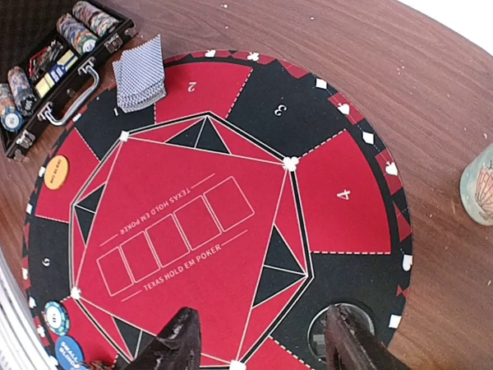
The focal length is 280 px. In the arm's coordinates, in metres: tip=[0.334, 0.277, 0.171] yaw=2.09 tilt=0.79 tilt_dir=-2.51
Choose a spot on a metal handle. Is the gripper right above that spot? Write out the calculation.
Metal handle: pixel (46, 113)
Where the gripper would land: (282, 292)
Error right in the picture ≈ -0.337 m
Error up in the picture ≈ 0.226 m
Picture right, in the arm's axes = (cos(yaw), sin(yaw)) = (cos(2.09), sin(2.09)) = (-0.496, 0.868)
Picture up, in the arm's axes = (-sin(yaw), cos(yaw)) = (-0.868, -0.496)
Move = error right * picture right + error up * picture up = -0.337 * (-0.496, 0.868) + 0.226 * (-0.868, -0.496) = (-0.029, -0.405) m
Target = tip + move = (0.334, 0.277) + (-0.029, -0.405) = (0.305, -0.128) m
Length of the move = sqrt((-0.029)^2 + (-0.405)^2) = 0.406 m
Lined up (within 0.02 m)? 0.406 >= 0.02, so no
